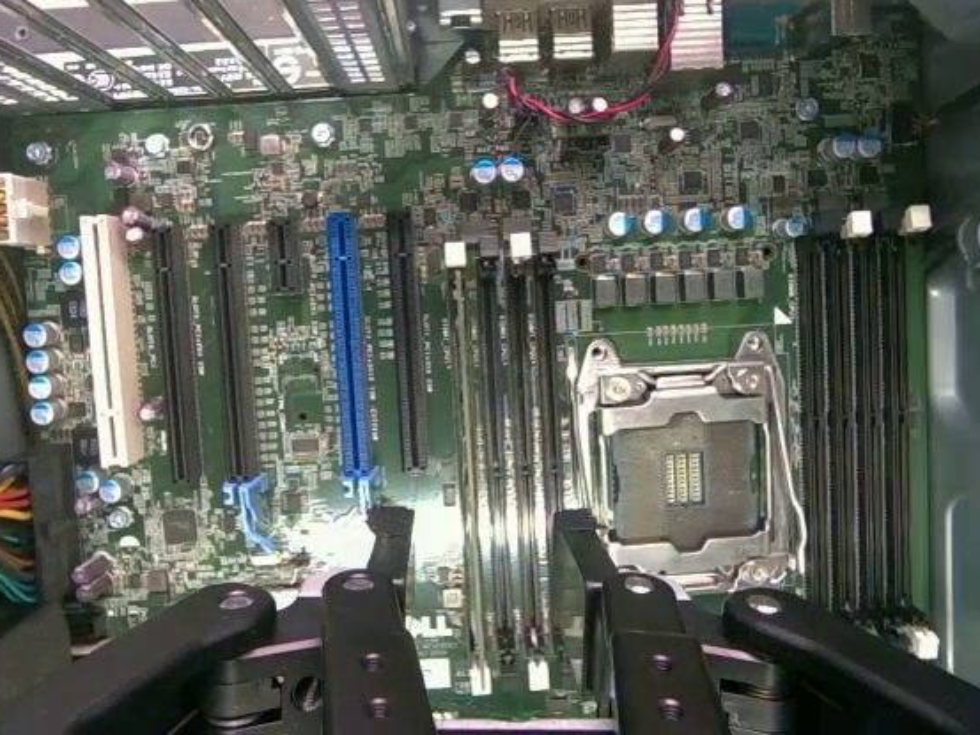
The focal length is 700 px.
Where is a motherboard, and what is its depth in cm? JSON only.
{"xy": [477, 314], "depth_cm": 24.6}
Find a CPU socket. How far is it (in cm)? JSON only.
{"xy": [681, 447], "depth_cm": 24.7}
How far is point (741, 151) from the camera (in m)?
0.245
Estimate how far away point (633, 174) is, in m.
0.245
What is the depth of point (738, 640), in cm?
9.5
